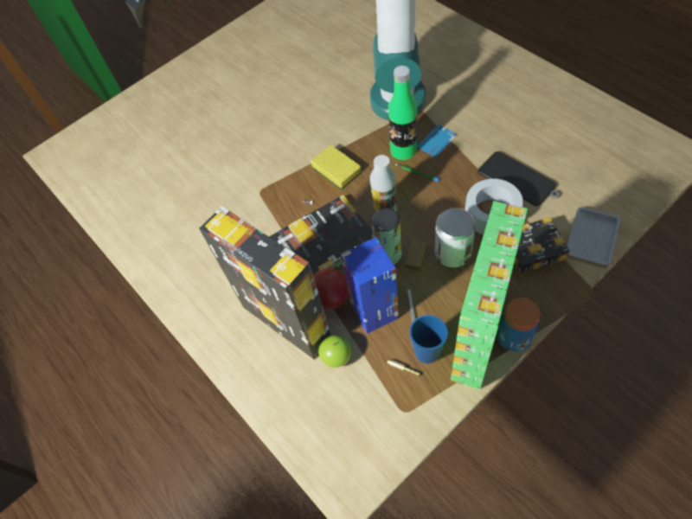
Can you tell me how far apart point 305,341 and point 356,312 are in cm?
13.9

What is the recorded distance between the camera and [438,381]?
3.517 ft

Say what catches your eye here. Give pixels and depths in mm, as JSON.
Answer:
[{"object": "cup", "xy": [427, 337], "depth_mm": 1100}, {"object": "can", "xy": [387, 233], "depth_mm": 1100}, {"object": "jar", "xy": [518, 324], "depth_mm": 1001}, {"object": "box", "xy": [371, 285], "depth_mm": 985}]

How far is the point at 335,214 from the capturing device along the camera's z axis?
1265 mm

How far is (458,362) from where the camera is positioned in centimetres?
98.7

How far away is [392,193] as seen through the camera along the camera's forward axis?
1.20 meters

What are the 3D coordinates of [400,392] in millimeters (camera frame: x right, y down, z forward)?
(100, 241, 1069)

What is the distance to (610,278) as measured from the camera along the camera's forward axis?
82.48 inches

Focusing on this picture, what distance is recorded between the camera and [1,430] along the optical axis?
2.03 m

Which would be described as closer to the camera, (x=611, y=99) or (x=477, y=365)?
(x=477, y=365)

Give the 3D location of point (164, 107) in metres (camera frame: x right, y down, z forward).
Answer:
(-0.466, -0.390, 1.516)

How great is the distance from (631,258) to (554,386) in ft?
1.92

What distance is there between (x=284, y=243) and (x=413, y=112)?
38.7 centimetres

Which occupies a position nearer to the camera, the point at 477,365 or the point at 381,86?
the point at 477,365

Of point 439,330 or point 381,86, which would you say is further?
point 381,86

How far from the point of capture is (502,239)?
89.8cm

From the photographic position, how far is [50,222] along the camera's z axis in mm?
2487

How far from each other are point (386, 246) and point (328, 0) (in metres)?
0.90
